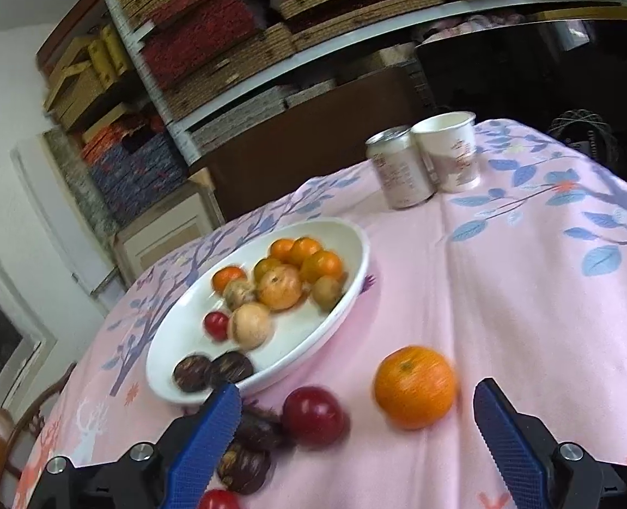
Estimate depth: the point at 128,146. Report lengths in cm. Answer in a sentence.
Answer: In this image, the depth of the point at 128,146 is roughly 139.6cm.
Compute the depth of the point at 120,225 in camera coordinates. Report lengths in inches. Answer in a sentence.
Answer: From the lens, the point at 120,225 is about 60.9in away.
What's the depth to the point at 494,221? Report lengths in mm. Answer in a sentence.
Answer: The distance from the camera to the point at 494,221 is 279mm.
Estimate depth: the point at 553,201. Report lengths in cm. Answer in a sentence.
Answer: The range from the camera to the point at 553,201 is 24.7cm.
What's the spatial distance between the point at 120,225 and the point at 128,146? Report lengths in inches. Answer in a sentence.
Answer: The 3D distance between the point at 120,225 and the point at 128,146 comes to 16.0in.
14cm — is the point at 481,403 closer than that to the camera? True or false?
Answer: True
